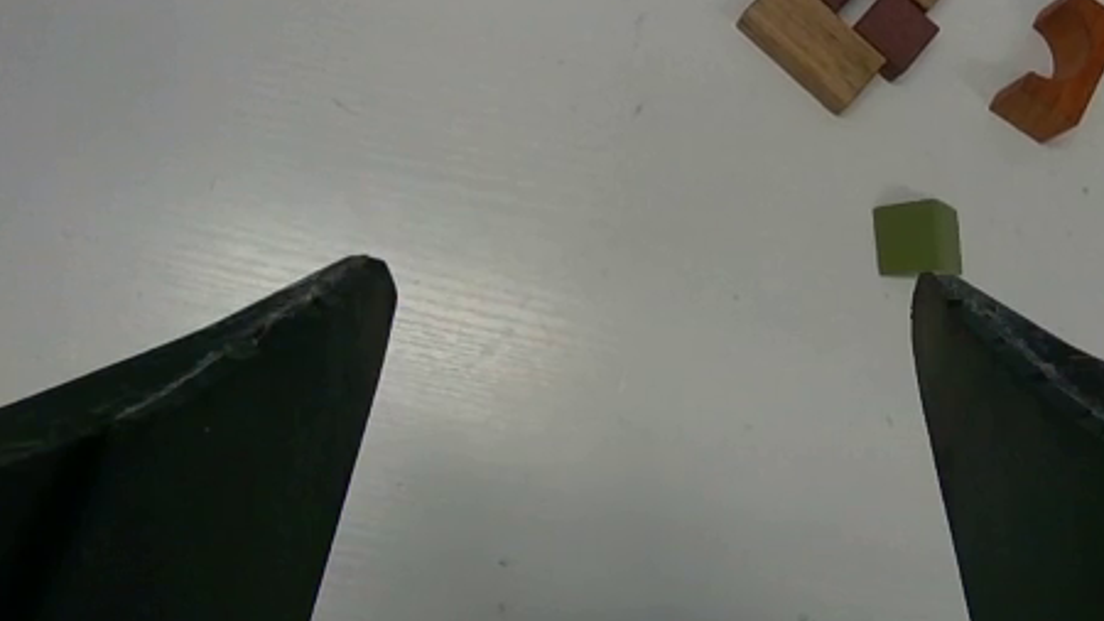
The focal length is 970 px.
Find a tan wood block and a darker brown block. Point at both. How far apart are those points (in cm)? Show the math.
Tan wood block: pixel (796, 30), depth ≈ 40.7 cm
Darker brown block: pixel (894, 25), depth ≈ 41.8 cm
Difference in the image plane ≈ 4.4 cm
Depth difference = 41.8 - 40.7 = 1.1 cm
Total distance = √(difference in the image plane² + depth difference²) = √(4.4² + 1.1²) = 4.5 cm
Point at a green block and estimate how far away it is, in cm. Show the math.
Pixel: (916, 234)
Opposite edges: (877, 240), (958, 235)
Apparent size = √((958 - 877)² + (240 - 235)²) = 81 px
Physical size ≈ 3.4 cm
Depth = focal length × physical size / apparent size = 970 × 3.4 / 81 = 40.7 cm
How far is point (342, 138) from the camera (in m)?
0.37
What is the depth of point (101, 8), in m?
0.36
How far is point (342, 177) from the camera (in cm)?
36.8
